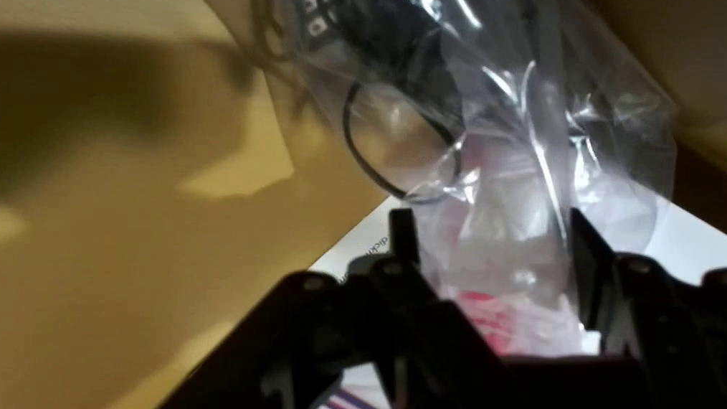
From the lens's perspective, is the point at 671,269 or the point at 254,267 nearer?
the point at 671,269

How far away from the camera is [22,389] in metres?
0.266

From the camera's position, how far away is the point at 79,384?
27.8 centimetres

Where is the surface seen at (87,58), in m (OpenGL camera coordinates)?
(-0.102, 0.054, -0.200)

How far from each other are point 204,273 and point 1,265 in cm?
8.2

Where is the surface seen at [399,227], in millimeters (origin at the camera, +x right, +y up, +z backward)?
(10, -6, -150)

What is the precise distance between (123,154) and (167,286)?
0.239 feet

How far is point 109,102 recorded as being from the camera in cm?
21.1

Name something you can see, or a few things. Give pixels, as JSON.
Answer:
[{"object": "shiny see-through plastic wrapper", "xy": [499, 111]}]

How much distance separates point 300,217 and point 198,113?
75 millimetres

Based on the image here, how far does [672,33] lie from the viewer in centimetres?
19.4

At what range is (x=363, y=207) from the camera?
28.9 centimetres

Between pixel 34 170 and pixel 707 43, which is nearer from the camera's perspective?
pixel 707 43

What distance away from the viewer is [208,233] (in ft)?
0.846

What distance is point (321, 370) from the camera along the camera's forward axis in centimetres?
11.9

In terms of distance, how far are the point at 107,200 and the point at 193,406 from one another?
0.171m

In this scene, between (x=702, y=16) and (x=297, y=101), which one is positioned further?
(x=297, y=101)

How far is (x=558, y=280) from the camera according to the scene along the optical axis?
0.172m
